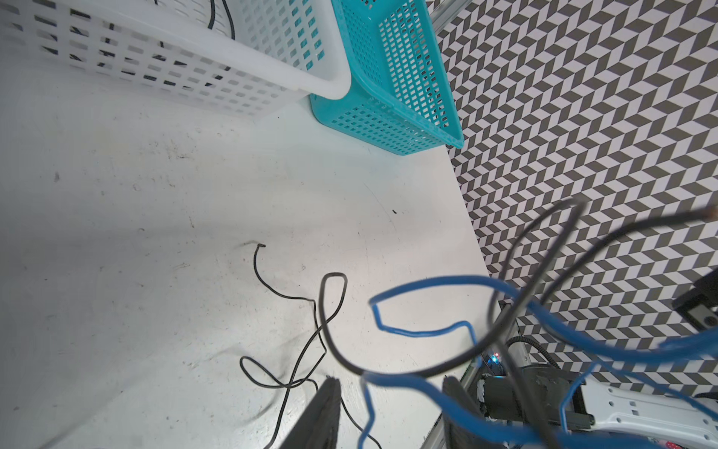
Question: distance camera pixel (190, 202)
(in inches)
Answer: 9.0

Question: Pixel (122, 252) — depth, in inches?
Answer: 7.4

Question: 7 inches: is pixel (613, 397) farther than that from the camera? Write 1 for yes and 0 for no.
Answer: 1

